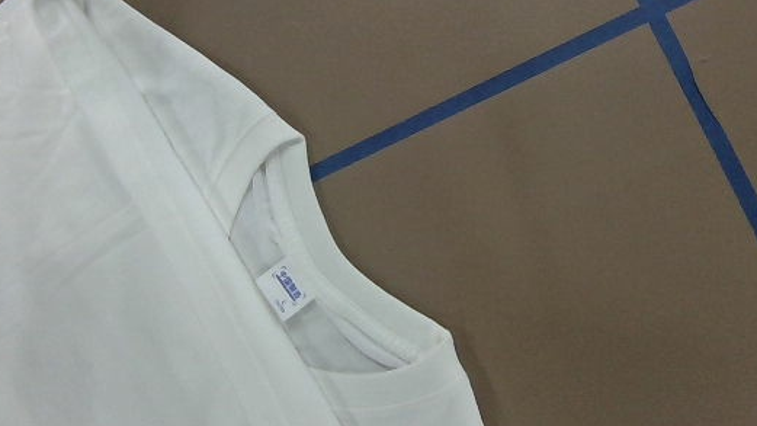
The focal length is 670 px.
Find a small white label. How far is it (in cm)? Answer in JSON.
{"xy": [282, 287], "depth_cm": 39.7}
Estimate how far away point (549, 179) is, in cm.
37.8
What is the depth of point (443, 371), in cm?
37.8
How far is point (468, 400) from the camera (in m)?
0.377
